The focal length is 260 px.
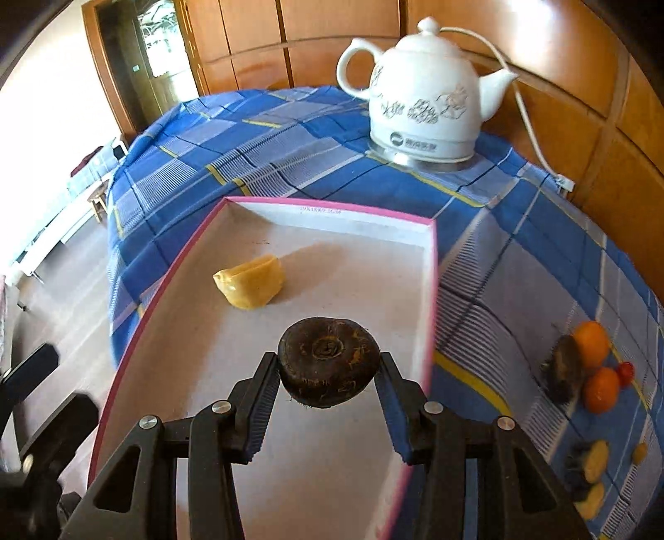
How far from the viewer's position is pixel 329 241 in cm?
20.8

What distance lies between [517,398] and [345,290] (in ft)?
0.480

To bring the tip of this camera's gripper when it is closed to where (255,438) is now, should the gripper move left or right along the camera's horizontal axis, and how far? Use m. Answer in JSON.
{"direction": "left", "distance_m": 0.024}

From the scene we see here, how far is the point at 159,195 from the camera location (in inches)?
12.01

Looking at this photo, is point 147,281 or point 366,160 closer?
point 147,281

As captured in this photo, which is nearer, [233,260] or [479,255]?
[479,255]

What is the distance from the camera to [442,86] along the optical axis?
181 millimetres

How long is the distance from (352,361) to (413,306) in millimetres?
85

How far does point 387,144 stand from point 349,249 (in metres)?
0.174

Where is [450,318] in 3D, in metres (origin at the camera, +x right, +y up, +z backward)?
(0.085, -0.019, -0.159)

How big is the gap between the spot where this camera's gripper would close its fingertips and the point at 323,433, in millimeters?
46

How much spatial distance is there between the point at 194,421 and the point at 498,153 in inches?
18.74

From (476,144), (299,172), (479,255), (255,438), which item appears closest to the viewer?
(255,438)

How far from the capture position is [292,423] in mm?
134

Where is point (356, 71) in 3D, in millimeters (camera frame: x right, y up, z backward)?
(67, 493, -416)

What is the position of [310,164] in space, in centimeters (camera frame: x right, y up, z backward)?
(-2.0, 15.2, -28.3)

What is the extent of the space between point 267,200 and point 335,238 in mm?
69

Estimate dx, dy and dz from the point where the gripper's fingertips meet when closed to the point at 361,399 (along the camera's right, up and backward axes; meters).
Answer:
(0.019, -0.028, -0.010)

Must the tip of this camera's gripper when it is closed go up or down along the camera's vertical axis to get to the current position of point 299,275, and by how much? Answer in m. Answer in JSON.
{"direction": "up", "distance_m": 0.047}

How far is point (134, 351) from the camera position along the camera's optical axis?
0.141 metres

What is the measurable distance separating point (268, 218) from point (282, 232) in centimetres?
2.0

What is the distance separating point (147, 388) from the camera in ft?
0.487

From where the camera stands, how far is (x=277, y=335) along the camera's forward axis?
0.545ft

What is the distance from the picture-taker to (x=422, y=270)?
0.596 ft

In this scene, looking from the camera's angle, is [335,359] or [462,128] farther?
[462,128]

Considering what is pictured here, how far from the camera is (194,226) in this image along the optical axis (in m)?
0.223

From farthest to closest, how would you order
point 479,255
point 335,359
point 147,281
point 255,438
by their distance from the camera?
point 147,281 > point 479,255 > point 335,359 > point 255,438
